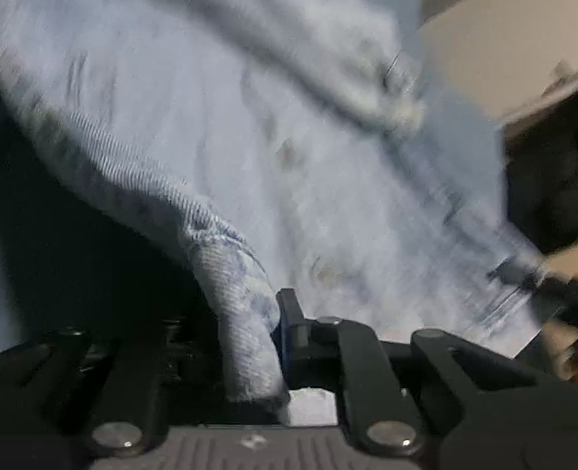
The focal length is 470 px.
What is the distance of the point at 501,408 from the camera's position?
0.07 metres

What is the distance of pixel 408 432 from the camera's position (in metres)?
0.07

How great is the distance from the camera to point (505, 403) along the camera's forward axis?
70mm

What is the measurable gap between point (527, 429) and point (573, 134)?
7.172 ft

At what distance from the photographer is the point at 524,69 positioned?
247.6 cm

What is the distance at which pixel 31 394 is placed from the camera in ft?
0.22

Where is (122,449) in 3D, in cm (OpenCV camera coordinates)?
(-2.3, 3.2, 6.0)

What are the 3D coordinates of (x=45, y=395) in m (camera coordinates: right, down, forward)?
(-0.040, 0.028, 0.068)

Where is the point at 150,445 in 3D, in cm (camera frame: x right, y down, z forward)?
(-2.0, 3.2, 6.3)

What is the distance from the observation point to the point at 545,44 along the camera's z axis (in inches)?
95.51

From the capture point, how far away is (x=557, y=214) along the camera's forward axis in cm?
181.9

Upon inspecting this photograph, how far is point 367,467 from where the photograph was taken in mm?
60

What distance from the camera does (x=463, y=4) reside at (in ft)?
9.21

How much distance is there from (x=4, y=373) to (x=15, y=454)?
2.6cm
